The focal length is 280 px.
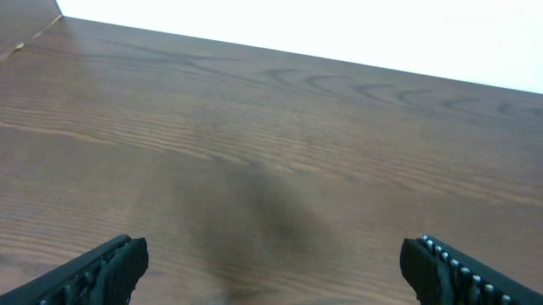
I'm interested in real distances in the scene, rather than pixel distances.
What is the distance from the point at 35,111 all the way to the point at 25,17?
0.257 metres

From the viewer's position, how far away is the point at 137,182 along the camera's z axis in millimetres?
423

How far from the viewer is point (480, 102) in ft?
2.090

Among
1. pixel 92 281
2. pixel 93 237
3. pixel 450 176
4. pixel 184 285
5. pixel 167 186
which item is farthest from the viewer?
pixel 450 176

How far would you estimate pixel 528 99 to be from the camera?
665mm

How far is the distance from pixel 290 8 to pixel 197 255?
0.522 meters

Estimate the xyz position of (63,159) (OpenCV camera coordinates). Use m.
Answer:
(-0.318, 0.010, 0.434)

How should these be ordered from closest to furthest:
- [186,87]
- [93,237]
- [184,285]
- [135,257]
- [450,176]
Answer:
[135,257] < [184,285] < [93,237] < [450,176] < [186,87]

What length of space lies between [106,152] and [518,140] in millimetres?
778

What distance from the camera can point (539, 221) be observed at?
1.481 ft

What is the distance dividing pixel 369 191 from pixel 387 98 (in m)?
0.252

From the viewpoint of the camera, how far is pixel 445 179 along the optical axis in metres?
0.486

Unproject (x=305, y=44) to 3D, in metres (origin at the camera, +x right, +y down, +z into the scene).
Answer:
(0.079, -0.255, 0.662)

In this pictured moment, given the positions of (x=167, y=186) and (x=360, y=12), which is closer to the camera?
(x=167, y=186)

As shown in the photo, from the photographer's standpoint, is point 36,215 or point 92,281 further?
point 36,215

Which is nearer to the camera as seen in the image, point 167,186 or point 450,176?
point 167,186

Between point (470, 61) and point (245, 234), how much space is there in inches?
25.52

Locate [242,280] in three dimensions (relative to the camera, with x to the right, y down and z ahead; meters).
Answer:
(-0.036, 0.159, 0.353)

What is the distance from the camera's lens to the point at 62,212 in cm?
38.3

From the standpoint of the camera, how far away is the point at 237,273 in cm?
35.8

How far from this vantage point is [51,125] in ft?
1.550

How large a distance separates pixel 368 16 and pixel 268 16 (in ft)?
0.710

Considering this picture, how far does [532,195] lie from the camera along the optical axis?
48.4cm
